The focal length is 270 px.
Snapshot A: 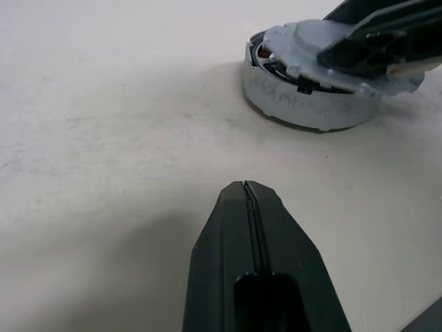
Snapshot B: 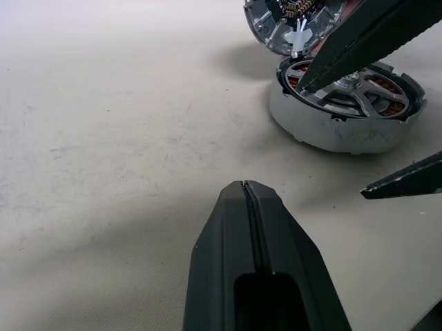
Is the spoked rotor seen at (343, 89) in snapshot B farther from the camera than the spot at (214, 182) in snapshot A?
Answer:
Yes.
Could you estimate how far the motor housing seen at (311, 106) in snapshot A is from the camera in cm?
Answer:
Around 16.1 centimetres.
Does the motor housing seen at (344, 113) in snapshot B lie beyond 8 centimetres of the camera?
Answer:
Yes.
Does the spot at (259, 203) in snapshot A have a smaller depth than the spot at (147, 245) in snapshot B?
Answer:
Yes.
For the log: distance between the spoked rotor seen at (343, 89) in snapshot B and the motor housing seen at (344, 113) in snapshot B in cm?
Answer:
Around 2.2 centimetres.
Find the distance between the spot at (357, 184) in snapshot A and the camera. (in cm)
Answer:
Around 15.0 centimetres.
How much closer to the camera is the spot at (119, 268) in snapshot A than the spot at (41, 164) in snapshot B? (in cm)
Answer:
4.9 centimetres.
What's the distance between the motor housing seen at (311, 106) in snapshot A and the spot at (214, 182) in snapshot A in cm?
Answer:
Around 7.4 centimetres.
